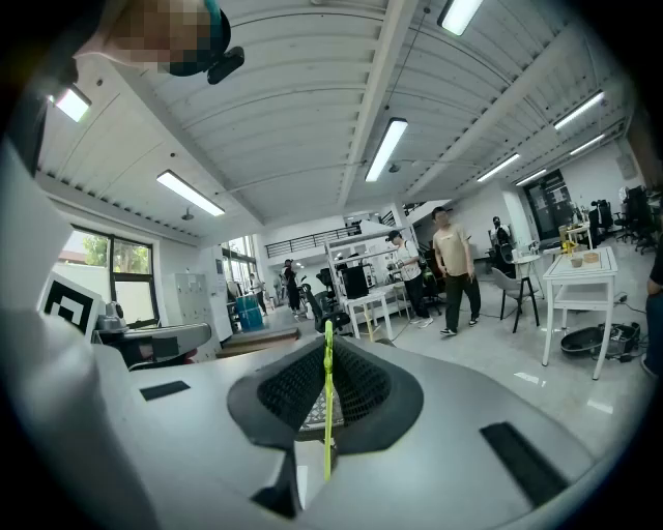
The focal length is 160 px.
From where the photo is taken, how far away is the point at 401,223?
142.11 inches

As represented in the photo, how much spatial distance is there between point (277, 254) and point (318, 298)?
331.7cm

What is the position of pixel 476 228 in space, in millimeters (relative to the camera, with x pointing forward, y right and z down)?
(3948, 4603, -1065)

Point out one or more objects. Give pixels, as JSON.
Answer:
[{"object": "thin yellow-green star stick", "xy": [328, 415]}]

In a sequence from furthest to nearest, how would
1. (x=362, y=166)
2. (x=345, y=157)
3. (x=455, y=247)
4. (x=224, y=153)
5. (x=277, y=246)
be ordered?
1. (x=277, y=246)
2. (x=362, y=166)
3. (x=345, y=157)
4. (x=455, y=247)
5. (x=224, y=153)

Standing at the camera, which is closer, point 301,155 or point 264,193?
point 301,155

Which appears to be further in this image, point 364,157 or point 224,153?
point 364,157

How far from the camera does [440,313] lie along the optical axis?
7.810ft

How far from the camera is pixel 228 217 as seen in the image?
9.236 ft

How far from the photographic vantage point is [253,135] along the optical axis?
130.3 centimetres

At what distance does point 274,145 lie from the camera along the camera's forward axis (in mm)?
1548

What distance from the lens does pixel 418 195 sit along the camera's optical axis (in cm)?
374.1

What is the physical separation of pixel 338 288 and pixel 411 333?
1.46 meters

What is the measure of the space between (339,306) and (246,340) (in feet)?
7.10

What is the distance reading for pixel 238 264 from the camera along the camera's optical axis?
5077 millimetres

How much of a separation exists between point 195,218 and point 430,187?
5469 millimetres

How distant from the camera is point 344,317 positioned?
2.33 meters

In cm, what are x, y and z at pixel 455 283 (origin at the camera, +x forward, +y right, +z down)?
(169.3, 156.1, 28.0)
